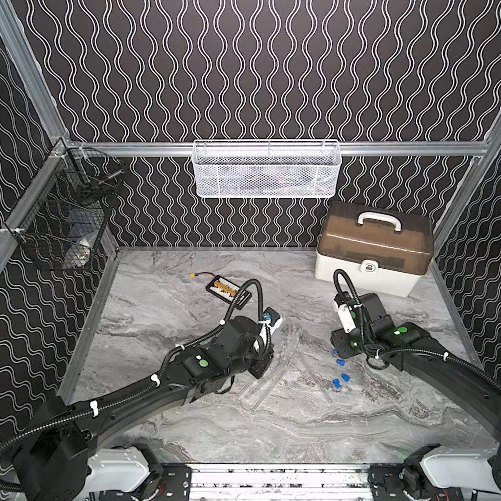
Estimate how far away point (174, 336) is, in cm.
100.1
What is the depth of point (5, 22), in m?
0.71
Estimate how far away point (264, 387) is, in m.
0.90
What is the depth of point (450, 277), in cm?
115.2
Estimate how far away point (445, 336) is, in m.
1.01
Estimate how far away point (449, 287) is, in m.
1.17
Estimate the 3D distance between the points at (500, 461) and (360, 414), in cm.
42.7
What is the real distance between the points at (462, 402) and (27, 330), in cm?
91.5
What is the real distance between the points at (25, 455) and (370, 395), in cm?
76.4
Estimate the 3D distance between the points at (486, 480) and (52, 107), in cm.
120.6
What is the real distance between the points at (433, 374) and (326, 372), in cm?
41.7
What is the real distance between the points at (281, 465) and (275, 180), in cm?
75.5
